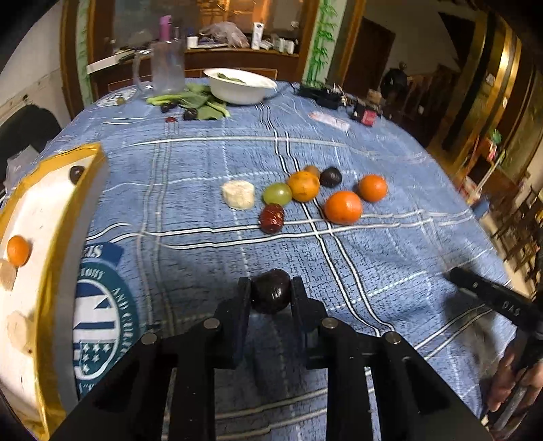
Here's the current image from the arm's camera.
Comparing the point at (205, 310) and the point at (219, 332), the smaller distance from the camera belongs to the point at (219, 332).
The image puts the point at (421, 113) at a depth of 86.6 inches.
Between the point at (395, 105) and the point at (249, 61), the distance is 113.8 inches.
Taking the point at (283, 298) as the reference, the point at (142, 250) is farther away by 1.0 inches.
